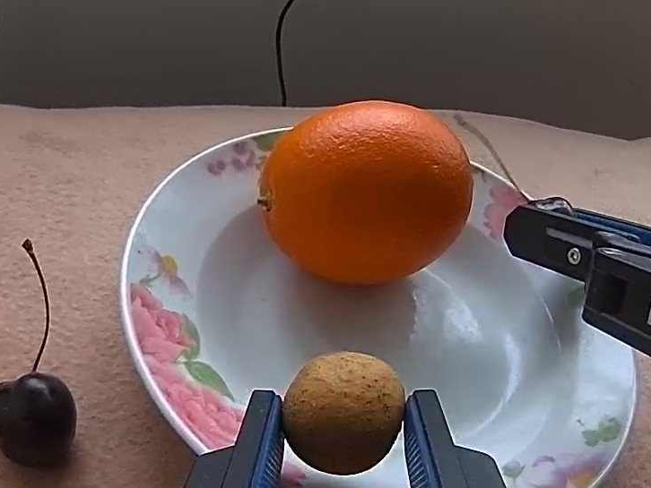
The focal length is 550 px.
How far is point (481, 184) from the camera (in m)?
0.238
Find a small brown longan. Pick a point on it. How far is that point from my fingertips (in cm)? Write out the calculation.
Where the fingertips would meet: at (343, 410), depth ~ 13.1 cm
Small brown longan: at (343, 413), depth ~ 11.0 cm
Forward = object depth - fingertip depth = 11.0 - 13.1 = -2.1 cm
Right of the fingertips ~ 0.0 cm
Down from the fingertips ~ -0.5 cm
Total distance = sqrt(forward**2 + right**2 + down**2) = sqrt((-2.1)**2 + 0.0**2 + (-0.5)**2) = 2.2 cm
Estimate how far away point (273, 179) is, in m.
0.182
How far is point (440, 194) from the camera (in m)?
0.179
